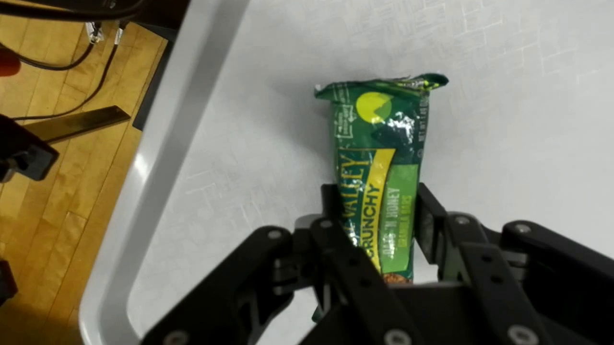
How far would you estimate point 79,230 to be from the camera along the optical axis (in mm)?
1040

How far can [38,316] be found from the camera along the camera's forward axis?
1.129 meters

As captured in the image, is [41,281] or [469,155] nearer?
[469,155]

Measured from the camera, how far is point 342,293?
8.8 centimetres

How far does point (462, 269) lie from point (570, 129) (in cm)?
13.9

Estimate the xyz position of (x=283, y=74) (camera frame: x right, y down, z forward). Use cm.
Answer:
(-1.3, -5.0, 17.7)

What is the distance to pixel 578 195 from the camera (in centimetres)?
20.1

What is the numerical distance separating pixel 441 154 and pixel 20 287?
4.522ft

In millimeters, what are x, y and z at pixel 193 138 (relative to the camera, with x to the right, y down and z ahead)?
(-61, -19, 185)

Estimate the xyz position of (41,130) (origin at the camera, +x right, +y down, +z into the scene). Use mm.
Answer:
(-177, -29, 233)

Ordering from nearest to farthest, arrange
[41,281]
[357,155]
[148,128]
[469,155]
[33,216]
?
[357,155] < [148,128] < [469,155] < [33,216] < [41,281]

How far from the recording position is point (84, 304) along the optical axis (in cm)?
19.9

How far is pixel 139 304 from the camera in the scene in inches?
8.52

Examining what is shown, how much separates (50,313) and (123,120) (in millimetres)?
1149

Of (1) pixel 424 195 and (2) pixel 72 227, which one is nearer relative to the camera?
(1) pixel 424 195

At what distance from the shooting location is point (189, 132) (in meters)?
0.181

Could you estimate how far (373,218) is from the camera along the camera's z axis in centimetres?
15.2

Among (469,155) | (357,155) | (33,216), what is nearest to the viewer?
(357,155)

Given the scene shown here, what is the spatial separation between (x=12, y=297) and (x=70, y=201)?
1.344ft

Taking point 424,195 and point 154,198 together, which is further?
point 154,198

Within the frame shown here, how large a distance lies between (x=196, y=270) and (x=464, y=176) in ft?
0.537

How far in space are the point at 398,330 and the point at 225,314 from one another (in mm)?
42

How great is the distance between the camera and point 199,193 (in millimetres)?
194
